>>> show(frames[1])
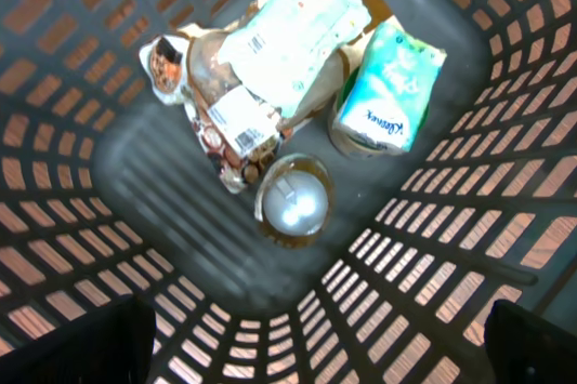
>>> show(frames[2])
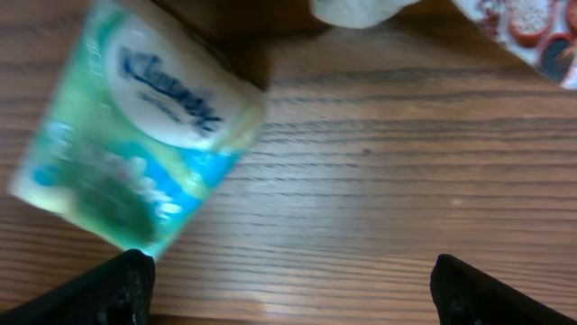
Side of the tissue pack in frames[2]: left.
